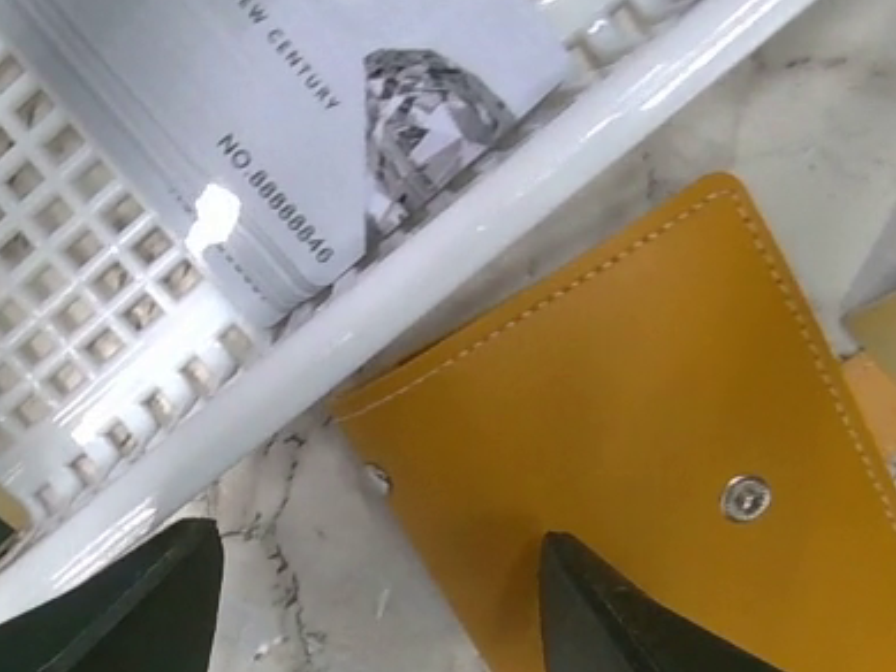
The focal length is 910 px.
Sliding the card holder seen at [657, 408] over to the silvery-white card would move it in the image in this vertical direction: up.
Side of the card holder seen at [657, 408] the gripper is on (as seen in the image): left
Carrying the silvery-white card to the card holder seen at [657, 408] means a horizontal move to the right in the frame.
